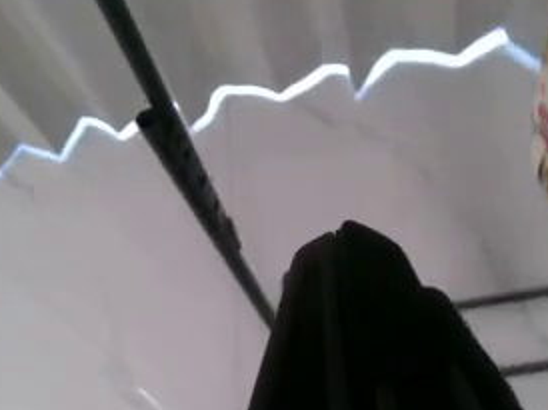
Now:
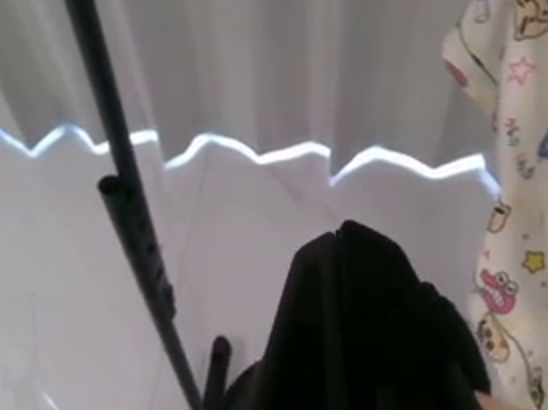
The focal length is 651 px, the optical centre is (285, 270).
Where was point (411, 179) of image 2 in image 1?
[435, 72]
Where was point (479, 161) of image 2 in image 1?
[501, 35]
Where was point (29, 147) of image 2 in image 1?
[56, 152]
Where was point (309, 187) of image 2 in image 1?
[336, 107]
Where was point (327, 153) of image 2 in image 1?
[345, 70]
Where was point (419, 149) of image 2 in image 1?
[437, 38]
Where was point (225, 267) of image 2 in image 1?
[274, 208]
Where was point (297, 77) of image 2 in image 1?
out of view
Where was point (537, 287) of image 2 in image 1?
out of view
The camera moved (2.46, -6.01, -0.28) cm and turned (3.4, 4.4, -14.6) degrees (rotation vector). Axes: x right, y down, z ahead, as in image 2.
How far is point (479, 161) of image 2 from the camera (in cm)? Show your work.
In image 1: (501, 35)
Lens distortion: small
Corrected for the turn = (501, 35) rotated by (-3.4, -4.4, 14.6) degrees = (489, 135)
Shift in y = 135 - 161 = -26 px
Pixels from centre = 135 - 270 = -135 px
Depth = (focal length * move down - pixels from centre * move ahead) / shift = (651 * (-6.01) - (-135) * (-0.28)) / (-26) = (-3912.51 - 37.8) / (-26) = -3950.31 / (-26) = 151.9 cm
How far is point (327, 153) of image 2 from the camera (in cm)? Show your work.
In image 1: (345, 70)
Lens distortion: small
Corrected for the turn = (345, 70) rotated by (-3.4, -4.4, 14.6) degrees = (337, 127)
Shift in y = 127 - 153 = -26 px
Pixels from centre = 127 - 270 = -143 px
Depth = (focal length * move down - pixels from centre * move ahead) / shift = (651 * (-6.01) - (-143) * (-0.28)) / (-26) = (-3912.51 - 40.04) / (-26) = -3952.55 / (-26) = 152.0 cm
